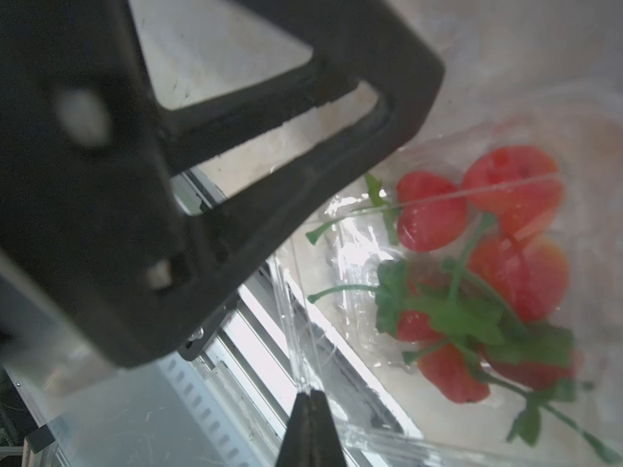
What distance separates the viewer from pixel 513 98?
0.081 metres

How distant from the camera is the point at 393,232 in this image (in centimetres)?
10.5

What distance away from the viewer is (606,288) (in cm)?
7.9

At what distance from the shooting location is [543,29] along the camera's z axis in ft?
0.249

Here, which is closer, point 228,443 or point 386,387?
point 386,387

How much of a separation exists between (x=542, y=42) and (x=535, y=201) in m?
0.042

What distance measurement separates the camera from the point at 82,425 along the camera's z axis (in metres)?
0.316

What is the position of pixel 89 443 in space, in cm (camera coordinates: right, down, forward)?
(-27.7, 24.5, 31.8)

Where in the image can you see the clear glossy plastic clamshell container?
(351, 246)

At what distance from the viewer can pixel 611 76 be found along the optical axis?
7.2cm

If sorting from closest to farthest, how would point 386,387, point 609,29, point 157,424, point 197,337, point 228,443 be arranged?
point 609,29, point 386,387, point 197,337, point 228,443, point 157,424

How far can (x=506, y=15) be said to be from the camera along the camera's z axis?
3.11 inches

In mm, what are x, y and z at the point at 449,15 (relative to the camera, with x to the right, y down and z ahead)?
(44, -64, 85)

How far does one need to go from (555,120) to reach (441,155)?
30 millimetres

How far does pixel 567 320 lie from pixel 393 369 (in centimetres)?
6.5

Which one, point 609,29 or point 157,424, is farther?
point 157,424

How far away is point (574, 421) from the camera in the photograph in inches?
3.51
